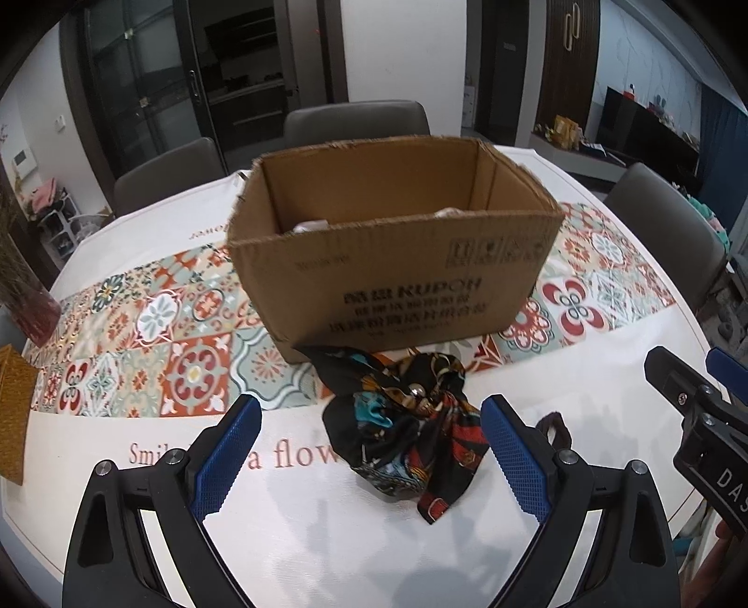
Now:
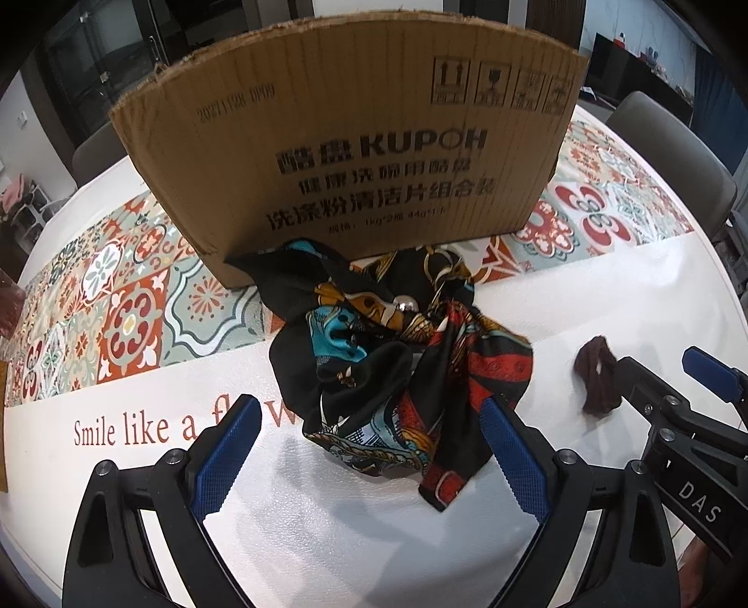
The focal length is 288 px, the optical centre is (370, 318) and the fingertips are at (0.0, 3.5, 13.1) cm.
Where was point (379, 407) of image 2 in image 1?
[397, 453]
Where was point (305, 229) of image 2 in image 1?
[354, 335]
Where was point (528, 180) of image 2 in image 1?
[512, 301]
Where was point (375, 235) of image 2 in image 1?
[399, 337]
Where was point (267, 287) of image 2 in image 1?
[324, 371]
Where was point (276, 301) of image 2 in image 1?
[331, 382]
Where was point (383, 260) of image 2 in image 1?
[405, 360]
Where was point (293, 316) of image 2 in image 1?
[344, 394]
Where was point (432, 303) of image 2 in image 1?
[434, 390]
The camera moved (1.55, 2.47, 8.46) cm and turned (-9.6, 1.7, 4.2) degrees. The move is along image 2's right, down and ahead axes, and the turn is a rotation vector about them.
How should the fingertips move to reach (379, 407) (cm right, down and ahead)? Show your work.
Same point in image 1: (397, 453)
Lens distortion: too large to triangulate
Depth by eye ≈ 11.4 cm
Right of the camera = (x − centre x) × depth ÷ focal length = (379 − 370) × 11.4 ÷ 288 = 0.4 cm
Down from the camera = (y − centre y) × depth ÷ focal length = (407 − 318) × 11.4 ÷ 288 = 3.5 cm
Offset = (right, down, depth) − fingertips = (0.4, 3.5, 11.4) − (0.0, 3.5, 13.1) = (0.4, 0.0, -1.7) cm
Is that point where the fingertips would close? yes
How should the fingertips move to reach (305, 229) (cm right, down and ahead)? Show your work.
Same point in image 1: (354, 335)
Lens distortion: too large to triangulate
Depth by eye ≈ 15.7 cm
Right of the camera ≈ -3.7 cm
Down from the camera ≈ -5.1 cm
Offset = (right, down, depth) − fingertips = (-3.7, -5.1, 15.7) − (0.0, 3.5, 13.1) = (-3.7, -8.6, 2.6) cm
Is that point where the fingertips would close? no
